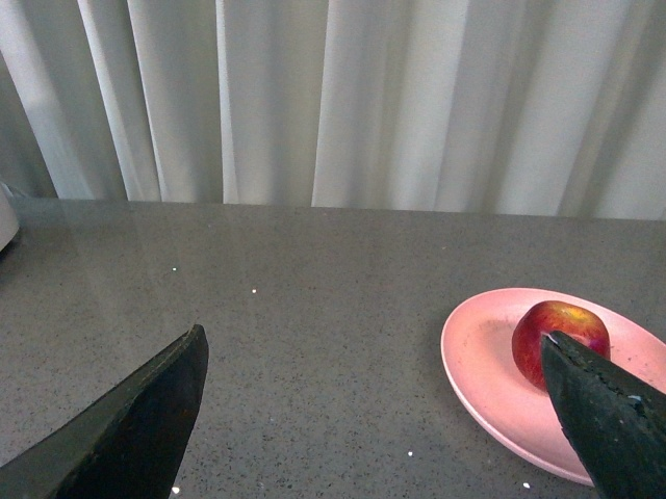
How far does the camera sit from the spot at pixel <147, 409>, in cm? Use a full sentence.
The estimated depth of the spot at pixel <147, 409> from the camera is 7.4 cm.
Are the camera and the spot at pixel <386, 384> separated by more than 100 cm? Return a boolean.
False
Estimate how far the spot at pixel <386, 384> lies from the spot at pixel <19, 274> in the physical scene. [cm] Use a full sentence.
The distance of the spot at pixel <19, 274> from the spot at pixel <386, 384> is about 49.9 cm.
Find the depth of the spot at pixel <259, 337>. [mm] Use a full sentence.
The camera sees the spot at pixel <259, 337> at a depth of 443 mm.
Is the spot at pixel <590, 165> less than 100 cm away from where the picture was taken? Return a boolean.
True
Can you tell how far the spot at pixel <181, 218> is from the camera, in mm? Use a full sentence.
In camera coordinates, the spot at pixel <181, 218> has a depth of 683 mm.
